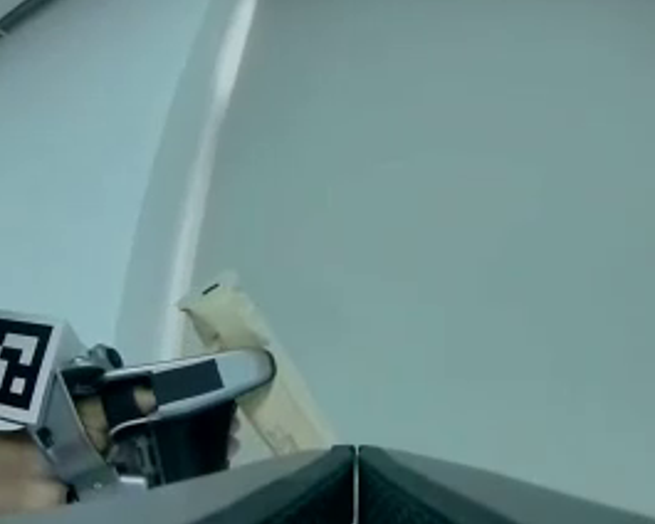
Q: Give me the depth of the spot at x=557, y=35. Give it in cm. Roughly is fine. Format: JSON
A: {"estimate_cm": 76}
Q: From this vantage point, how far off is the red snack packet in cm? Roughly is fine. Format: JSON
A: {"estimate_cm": null}
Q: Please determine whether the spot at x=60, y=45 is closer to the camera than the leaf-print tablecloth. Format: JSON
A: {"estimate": null}
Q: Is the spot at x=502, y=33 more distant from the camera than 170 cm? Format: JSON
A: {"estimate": false}
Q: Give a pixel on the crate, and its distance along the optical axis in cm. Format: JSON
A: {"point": null, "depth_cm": null}
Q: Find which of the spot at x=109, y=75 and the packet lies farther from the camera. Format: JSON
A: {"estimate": "spot at x=109, y=75"}
